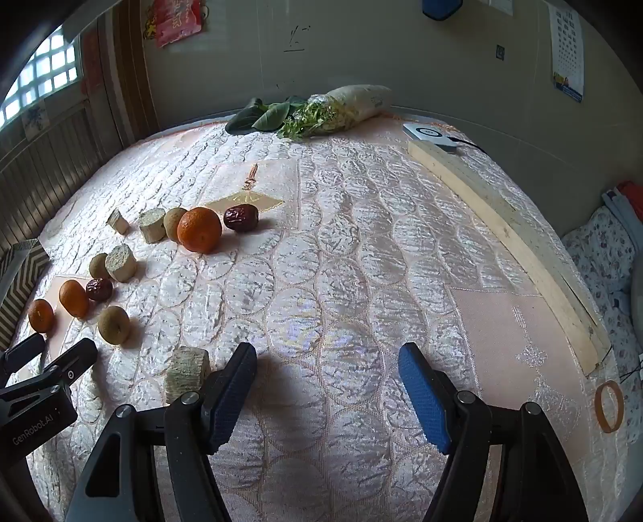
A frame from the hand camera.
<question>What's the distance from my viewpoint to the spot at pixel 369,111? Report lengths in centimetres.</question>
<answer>33.2 centimetres.</answer>
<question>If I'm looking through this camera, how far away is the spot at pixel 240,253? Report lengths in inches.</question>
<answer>6.6 inches.</answer>
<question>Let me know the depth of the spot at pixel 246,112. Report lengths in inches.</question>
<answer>13.6 inches.</answer>
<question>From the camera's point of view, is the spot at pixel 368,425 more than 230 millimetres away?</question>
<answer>No.</answer>
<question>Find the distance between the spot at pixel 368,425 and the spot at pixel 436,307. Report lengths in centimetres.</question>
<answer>7.9 centimetres.</answer>
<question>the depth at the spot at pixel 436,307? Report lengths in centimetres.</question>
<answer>13.6 centimetres.</answer>
